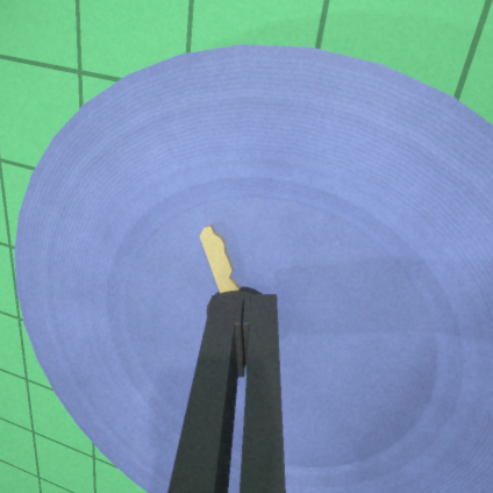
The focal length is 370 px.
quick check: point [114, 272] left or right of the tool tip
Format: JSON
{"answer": "left"}
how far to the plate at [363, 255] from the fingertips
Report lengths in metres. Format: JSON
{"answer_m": 0.050}
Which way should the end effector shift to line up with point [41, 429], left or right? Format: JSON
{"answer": "left"}
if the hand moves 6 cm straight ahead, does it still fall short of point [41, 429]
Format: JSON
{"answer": false}
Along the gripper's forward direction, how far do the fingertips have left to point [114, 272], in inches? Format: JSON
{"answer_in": 0.9}
